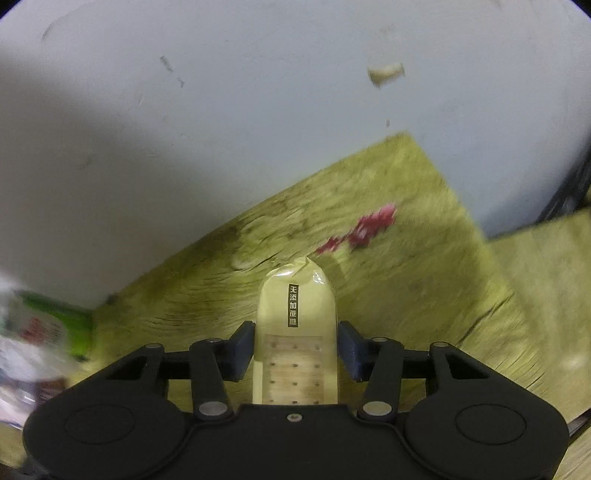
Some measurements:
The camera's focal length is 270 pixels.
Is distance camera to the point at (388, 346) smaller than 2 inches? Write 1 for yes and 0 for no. 0
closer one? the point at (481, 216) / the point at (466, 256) the point at (466, 256)
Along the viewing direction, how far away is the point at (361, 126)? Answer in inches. 8 inches
